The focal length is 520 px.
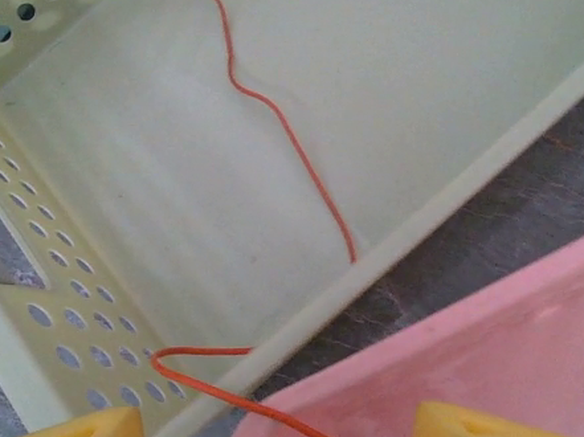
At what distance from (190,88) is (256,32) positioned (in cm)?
3.8

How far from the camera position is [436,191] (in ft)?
0.636

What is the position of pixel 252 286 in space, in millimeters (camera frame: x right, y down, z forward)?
(-15, 26, 197)

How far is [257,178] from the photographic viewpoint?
209 mm

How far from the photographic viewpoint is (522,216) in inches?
7.54

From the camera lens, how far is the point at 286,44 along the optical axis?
22.5cm

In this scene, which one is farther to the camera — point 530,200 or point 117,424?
point 530,200

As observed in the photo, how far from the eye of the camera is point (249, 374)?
11.0cm

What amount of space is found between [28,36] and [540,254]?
240 mm

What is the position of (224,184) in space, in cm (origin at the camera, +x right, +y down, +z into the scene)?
(-2.8, -1.4, 21.1)

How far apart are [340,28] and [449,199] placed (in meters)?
0.134

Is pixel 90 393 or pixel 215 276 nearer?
pixel 90 393

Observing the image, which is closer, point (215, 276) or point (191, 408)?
point (191, 408)

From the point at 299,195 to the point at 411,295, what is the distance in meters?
0.057

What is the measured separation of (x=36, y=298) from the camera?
0.142 metres

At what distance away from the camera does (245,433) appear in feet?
0.350

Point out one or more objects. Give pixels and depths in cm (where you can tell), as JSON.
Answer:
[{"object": "yellow basket", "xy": [427, 204]}, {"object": "pink basket", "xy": [533, 330], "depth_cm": 17.6}]

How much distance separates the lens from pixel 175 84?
0.751 ft
